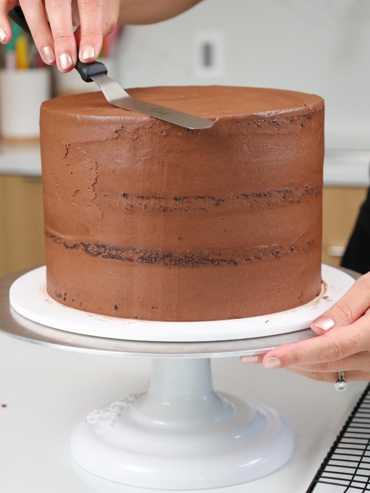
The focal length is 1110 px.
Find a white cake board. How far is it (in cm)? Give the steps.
Pixel: (155, 330)
Edges: (12, 306), (327, 308)
Size in the image = sqrt((327 - 12)^2 + (308 - 306)^2) = 315 px
Actual size: about 22.1 cm
Distance = focal length * actual size / size in the image = 1110 * 22.1 / 315 = 77.9 cm
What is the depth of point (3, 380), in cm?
95.3
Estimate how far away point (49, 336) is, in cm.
75.6
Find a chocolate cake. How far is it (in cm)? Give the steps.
Pixel: (184, 204)
Edges: (44, 210), (321, 197)
Size in the image = sqrt((321 - 44)^2 + (210 - 197)^2) = 277 px
Actual size: about 19.4 cm
Distance = focal length * actual size / size in the image = 1110 * 19.4 / 277 = 77.7 cm
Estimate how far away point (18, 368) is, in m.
0.980
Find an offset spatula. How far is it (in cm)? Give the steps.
Pixel: (120, 94)
Edges: (8, 15), (208, 127)
Size in the image = sqrt((208 - 8)^2 + (127 - 15)^2) = 229 px
Actual size: about 16.2 cm
Distance = focal length * actual size / size in the image = 1110 * 16.2 / 229 = 78.5 cm
